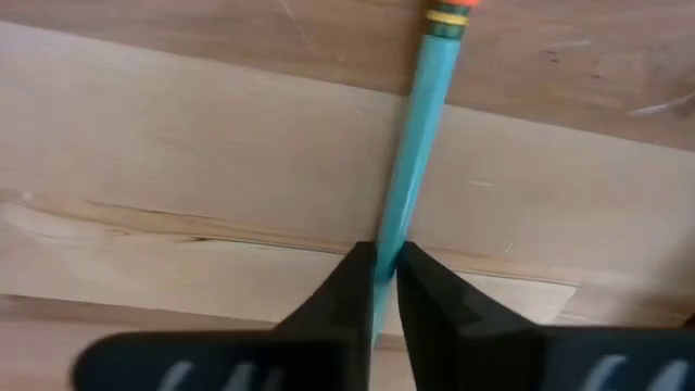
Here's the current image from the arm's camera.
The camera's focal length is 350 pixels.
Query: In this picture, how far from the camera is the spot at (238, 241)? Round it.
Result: About 10 centimetres from the camera.
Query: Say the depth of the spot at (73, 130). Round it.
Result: Approximately 8 centimetres.
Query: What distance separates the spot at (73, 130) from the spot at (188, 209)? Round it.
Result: Roughly 3 centimetres.
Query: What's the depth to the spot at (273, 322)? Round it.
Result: Approximately 12 centimetres.
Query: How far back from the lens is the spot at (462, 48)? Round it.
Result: It's about 7 centimetres away.
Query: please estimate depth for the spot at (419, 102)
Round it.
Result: Estimated at 8 centimetres.
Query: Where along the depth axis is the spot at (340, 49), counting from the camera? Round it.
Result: About 7 centimetres.
